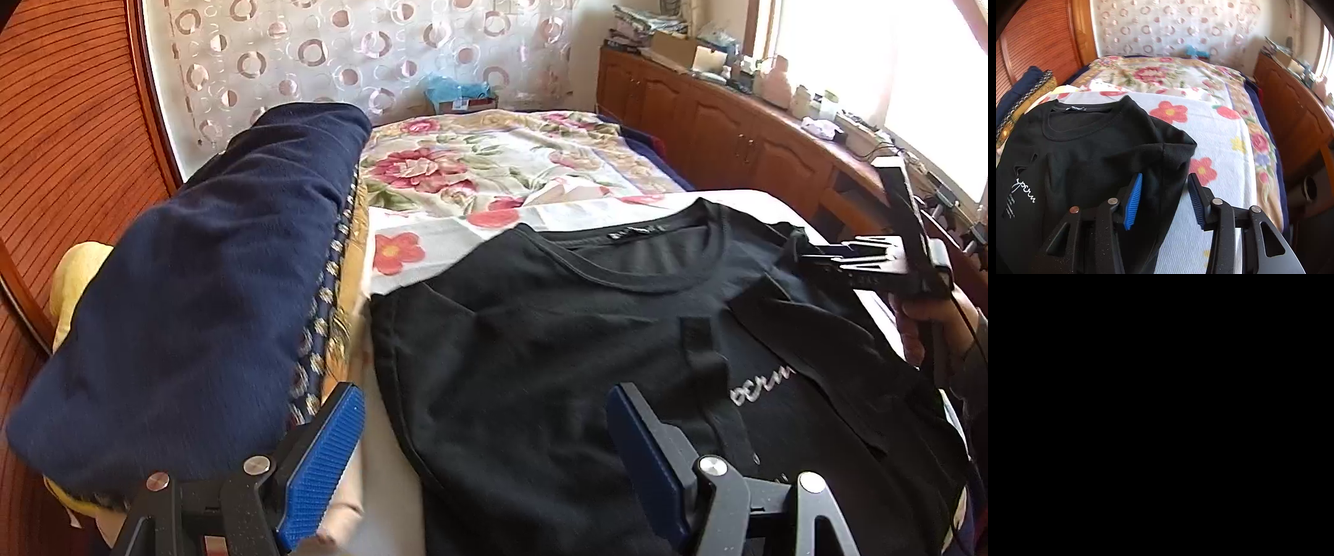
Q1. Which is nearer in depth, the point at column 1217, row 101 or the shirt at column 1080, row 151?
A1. shirt at column 1080, row 151

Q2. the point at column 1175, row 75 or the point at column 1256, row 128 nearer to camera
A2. point at column 1256, row 128

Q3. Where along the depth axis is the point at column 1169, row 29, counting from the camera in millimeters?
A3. 1335

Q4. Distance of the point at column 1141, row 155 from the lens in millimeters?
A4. 121

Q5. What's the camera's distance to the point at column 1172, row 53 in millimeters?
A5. 1605

